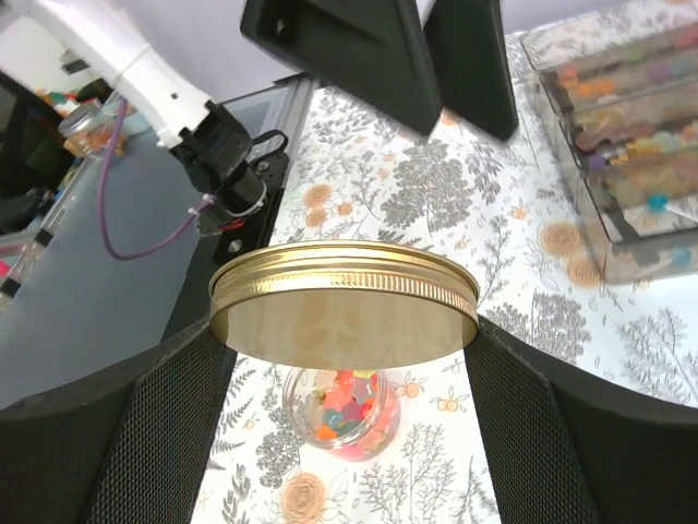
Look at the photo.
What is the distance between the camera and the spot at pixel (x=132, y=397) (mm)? approximately 83 millimeters
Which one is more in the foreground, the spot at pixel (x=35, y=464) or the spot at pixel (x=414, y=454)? the spot at pixel (x=35, y=464)
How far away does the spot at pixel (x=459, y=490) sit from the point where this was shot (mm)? approximately 314 millimeters
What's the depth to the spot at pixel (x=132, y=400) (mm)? approximately 83 millimeters
